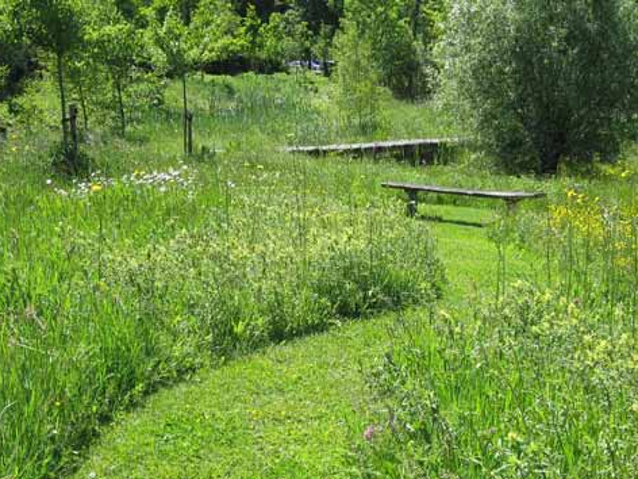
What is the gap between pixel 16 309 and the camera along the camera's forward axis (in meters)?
5.20

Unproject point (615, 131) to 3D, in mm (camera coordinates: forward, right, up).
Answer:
(17139, 6681, 2420)

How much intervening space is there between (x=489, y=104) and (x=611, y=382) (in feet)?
45.2

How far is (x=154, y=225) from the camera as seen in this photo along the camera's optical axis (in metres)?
8.13

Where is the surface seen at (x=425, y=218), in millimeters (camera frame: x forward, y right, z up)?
(11344, 1578, 312)

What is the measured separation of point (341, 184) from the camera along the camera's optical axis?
1160cm

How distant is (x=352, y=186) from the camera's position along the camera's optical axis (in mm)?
11339

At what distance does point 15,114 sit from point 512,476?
2578 centimetres

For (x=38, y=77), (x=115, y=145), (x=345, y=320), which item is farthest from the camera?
(x=38, y=77)

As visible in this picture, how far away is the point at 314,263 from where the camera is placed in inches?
267

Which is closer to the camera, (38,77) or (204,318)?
(204,318)

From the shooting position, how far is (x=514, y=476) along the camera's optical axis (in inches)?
128

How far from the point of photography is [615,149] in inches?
680

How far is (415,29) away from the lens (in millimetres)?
50533

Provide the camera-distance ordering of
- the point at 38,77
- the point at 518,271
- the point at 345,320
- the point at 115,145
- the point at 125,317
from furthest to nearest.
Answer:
the point at 38,77 > the point at 115,145 > the point at 518,271 > the point at 345,320 > the point at 125,317

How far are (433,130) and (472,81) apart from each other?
6.24 metres

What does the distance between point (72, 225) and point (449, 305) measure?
391cm

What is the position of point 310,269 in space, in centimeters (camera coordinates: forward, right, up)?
(669, -8, -27)

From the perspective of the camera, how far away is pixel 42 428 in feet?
13.3

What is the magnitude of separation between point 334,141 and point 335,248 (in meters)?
14.3

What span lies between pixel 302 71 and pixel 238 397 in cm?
4351

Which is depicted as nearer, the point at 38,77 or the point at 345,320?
the point at 345,320

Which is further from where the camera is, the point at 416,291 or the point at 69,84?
the point at 69,84
